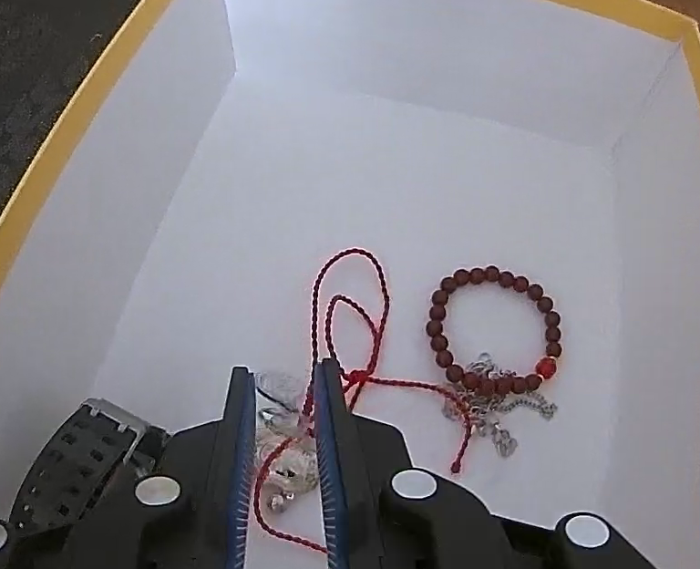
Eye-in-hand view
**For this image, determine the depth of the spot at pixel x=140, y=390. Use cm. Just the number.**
22.6

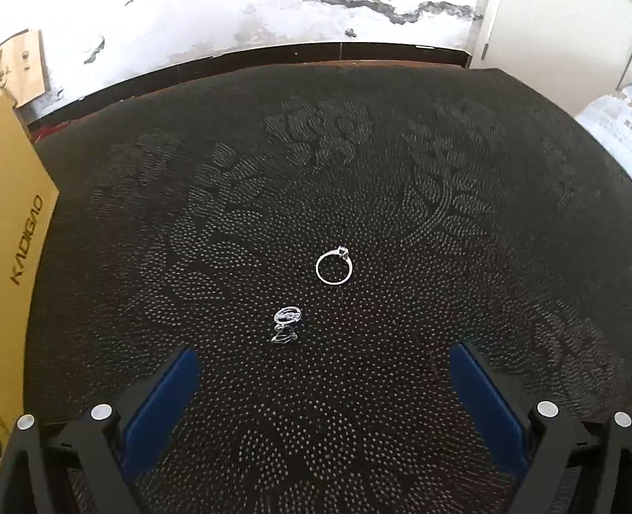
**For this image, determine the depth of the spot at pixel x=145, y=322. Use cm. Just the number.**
14.2

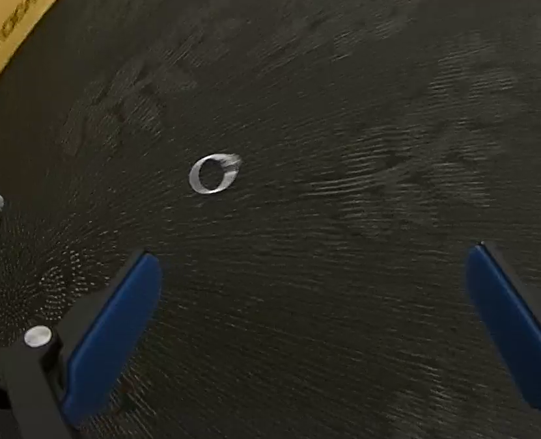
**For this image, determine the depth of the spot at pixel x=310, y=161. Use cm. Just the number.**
17.8

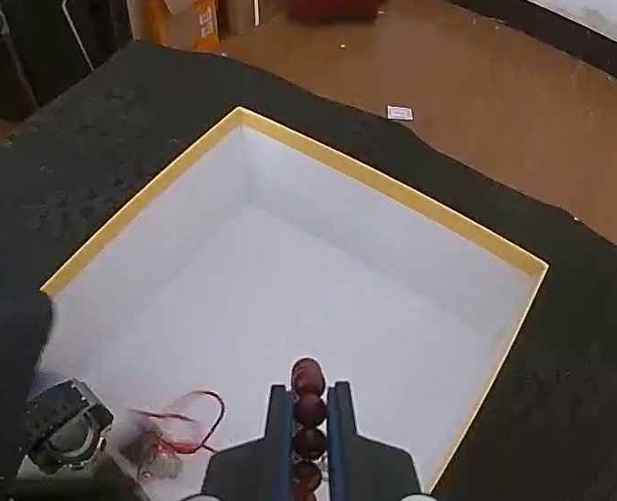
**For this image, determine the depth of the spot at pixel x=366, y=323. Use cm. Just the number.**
41.0

